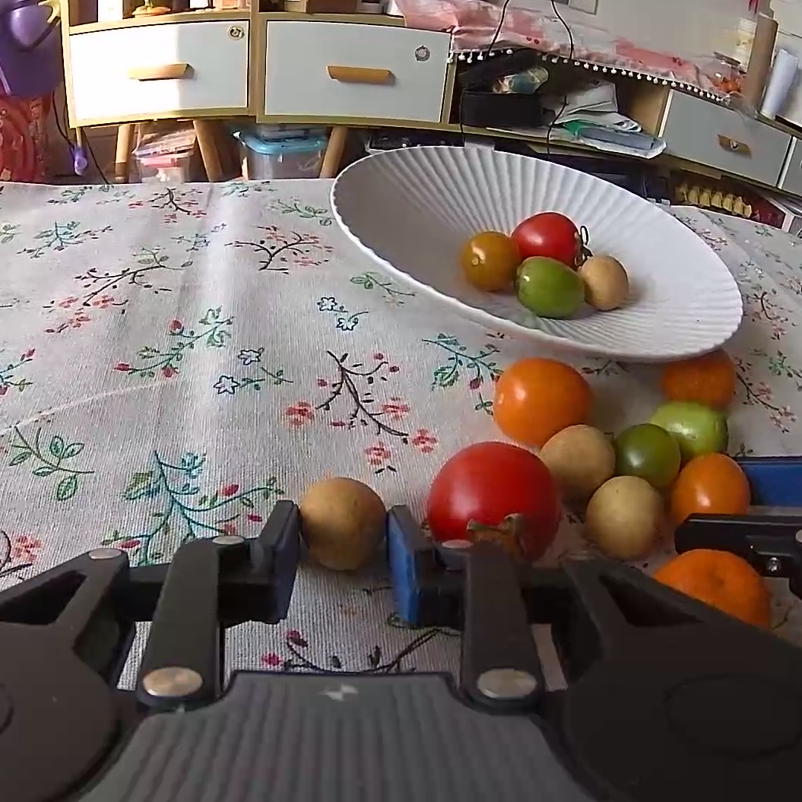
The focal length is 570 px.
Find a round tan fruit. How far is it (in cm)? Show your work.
Location: (343, 514)
Edge pixels: (342, 478), (342, 570)
Span in the image = 570 - 478 = 92 px
True span: about 2.5 cm
Distance from the camera = focal length * true span / span in the image = 570 * 2.5 / 92 = 15.5 cm
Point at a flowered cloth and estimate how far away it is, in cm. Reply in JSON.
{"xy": [123, 366], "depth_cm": 21.4}
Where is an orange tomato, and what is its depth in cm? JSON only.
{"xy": [541, 397], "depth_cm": 18.6}
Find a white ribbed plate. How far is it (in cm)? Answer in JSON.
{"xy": [410, 209], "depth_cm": 28.6}
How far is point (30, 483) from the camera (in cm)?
16.9
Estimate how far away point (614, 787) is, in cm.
4.0
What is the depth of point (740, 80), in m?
1.073
